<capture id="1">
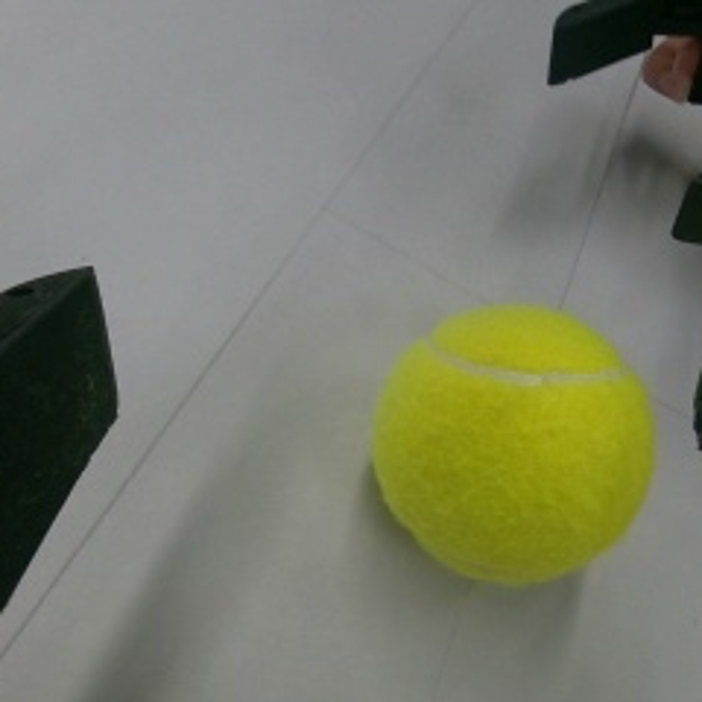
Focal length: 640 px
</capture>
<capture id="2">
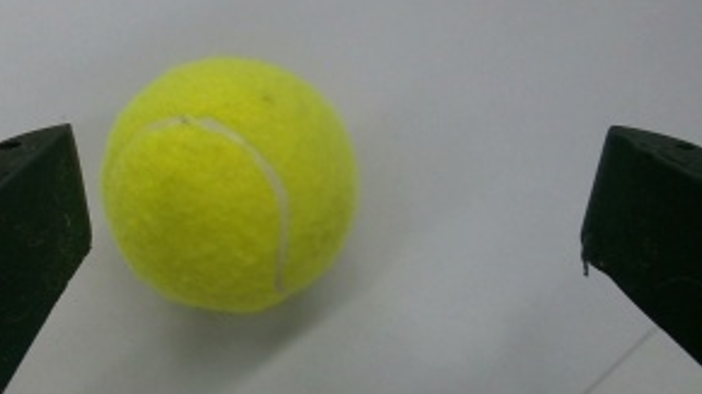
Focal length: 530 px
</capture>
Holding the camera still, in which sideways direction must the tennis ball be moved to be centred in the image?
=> right
